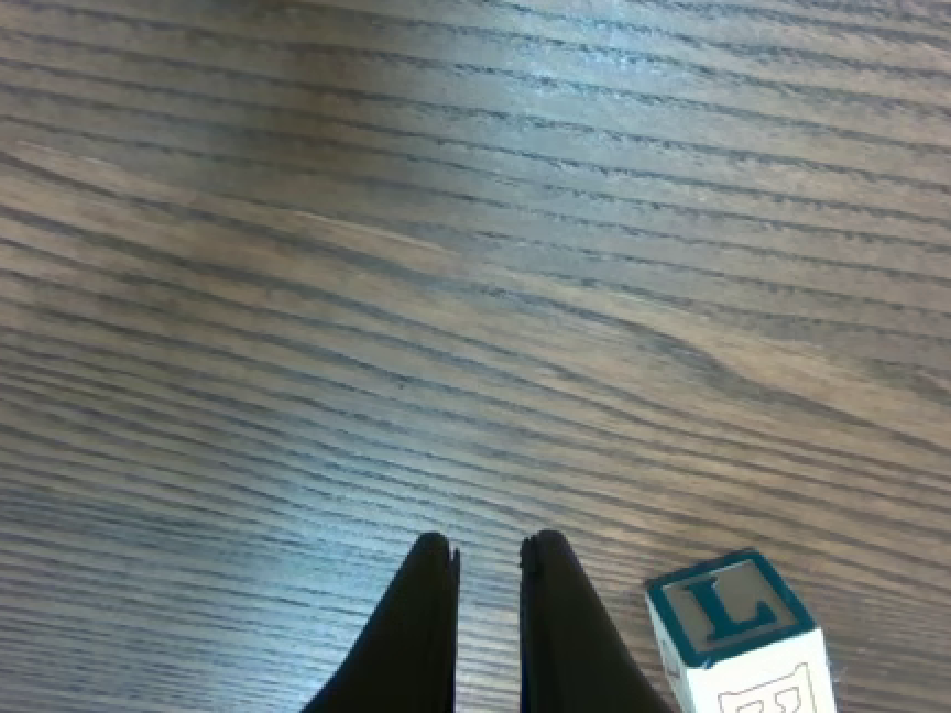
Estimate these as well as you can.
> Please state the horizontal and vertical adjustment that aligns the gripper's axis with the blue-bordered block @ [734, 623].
5.6 cm to the right, 5.6 cm down
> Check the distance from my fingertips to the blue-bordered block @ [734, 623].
around 8.9 cm
